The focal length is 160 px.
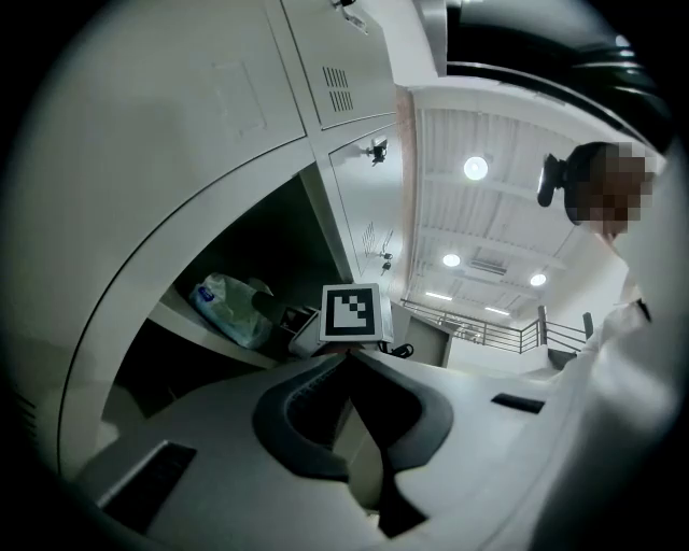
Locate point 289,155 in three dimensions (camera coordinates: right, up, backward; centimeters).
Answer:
(-5.6, 11.7, -13.5)

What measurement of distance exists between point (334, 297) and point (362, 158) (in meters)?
0.25

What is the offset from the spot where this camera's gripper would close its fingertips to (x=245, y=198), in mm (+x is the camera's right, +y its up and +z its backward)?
(-89, 115, -3)

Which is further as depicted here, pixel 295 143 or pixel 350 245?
pixel 350 245

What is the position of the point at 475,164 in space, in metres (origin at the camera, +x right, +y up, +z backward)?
(2.428, 2.075, -2.226)

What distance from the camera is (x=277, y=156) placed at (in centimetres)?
12.4

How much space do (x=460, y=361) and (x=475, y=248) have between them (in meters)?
3.02

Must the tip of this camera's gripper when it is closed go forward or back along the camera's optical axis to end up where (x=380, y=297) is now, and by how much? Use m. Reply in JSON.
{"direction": "forward", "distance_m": 0.067}

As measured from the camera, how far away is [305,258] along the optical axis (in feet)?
1.19

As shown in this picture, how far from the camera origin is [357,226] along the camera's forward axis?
1.010 ft

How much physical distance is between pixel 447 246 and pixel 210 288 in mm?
5071

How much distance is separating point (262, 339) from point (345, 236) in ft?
0.72

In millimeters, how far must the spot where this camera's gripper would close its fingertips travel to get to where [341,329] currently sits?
55

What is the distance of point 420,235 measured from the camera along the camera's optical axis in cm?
433.3

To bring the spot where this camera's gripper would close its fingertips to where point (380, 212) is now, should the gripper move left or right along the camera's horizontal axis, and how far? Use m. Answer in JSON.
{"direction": "right", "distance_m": 0.082}

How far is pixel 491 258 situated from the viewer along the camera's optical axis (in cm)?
353.2

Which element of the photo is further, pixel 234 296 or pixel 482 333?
pixel 482 333

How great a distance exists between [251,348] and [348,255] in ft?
0.73

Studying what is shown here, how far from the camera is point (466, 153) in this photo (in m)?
2.34

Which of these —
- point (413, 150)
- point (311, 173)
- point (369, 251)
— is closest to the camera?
point (311, 173)

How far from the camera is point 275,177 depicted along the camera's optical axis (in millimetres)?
130

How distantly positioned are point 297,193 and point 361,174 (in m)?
0.13

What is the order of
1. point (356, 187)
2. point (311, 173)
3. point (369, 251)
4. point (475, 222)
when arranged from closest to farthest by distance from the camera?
point (311, 173) → point (356, 187) → point (369, 251) → point (475, 222)

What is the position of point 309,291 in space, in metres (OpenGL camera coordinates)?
(-0.083, -0.039, -0.362)

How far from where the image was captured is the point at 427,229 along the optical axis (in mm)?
4208

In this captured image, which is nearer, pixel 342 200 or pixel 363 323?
pixel 363 323

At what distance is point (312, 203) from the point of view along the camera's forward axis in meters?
0.21
